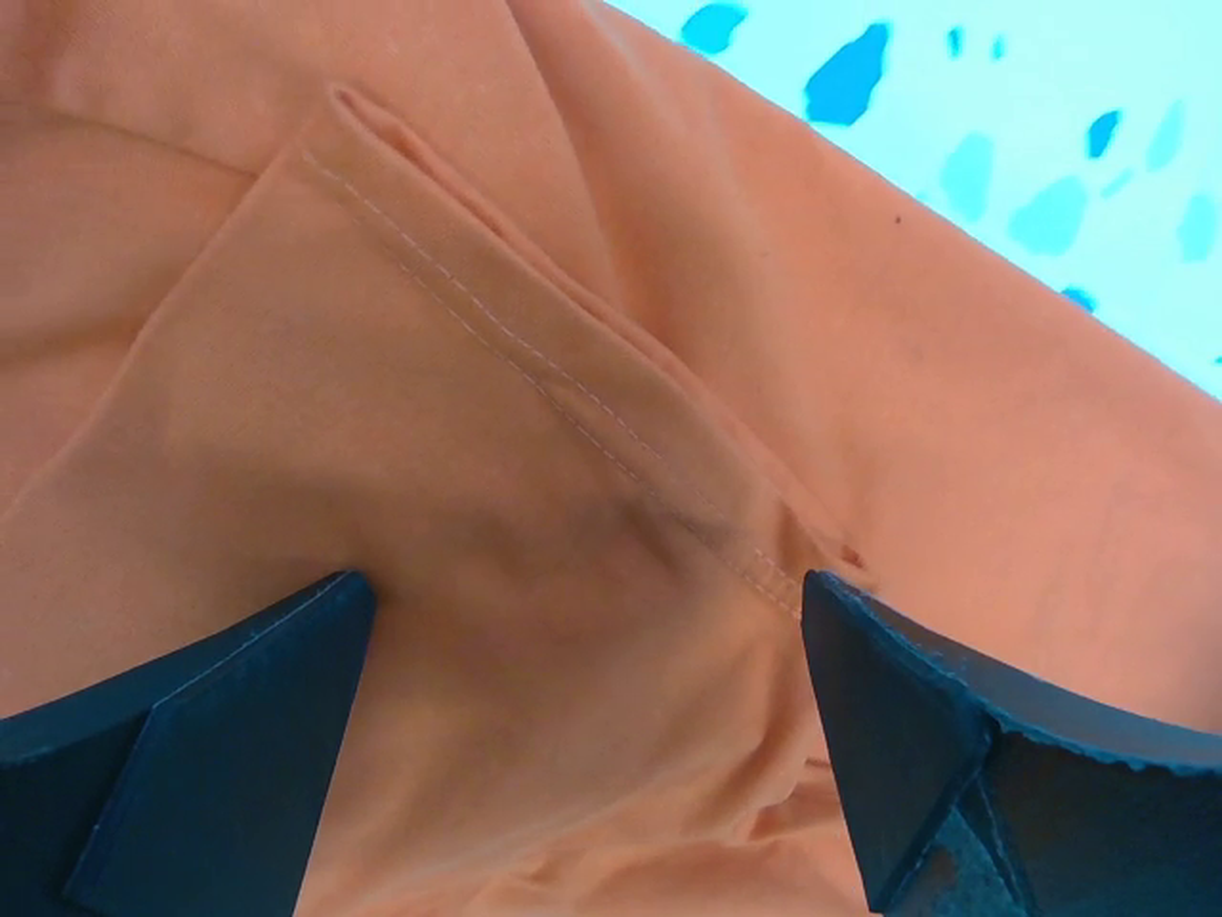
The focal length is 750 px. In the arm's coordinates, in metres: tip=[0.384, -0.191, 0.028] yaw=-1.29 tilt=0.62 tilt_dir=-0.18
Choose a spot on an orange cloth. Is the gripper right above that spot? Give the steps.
Orange cloth: pixel (464, 300)
Spot straight below the gripper: (569, 566)
Error right in the picture ≈ -0.018 m
Error up in the picture ≈ 0.055 m
Picture right, in the arm's axes = (cos(yaw), sin(yaw)) = (cos(-1.29), sin(-1.29)) = (0.277, -0.961)
Picture up, in the arm's axes = (-sin(yaw), cos(yaw)) = (0.961, 0.277)
Move = error right × picture right + error up × picture up = -0.018 × (0.277, -0.961) + 0.055 × (0.961, 0.277) = (0.048, 0.033) m
Goal = tip + move = (0.384, -0.191) + (0.048, 0.033) = (0.432, -0.158) m
Distance to move = √(0.048² + 0.033²) = 0.058 m
Lined up (within 0.02 m)? 0.058 ≥ 0.02, so no
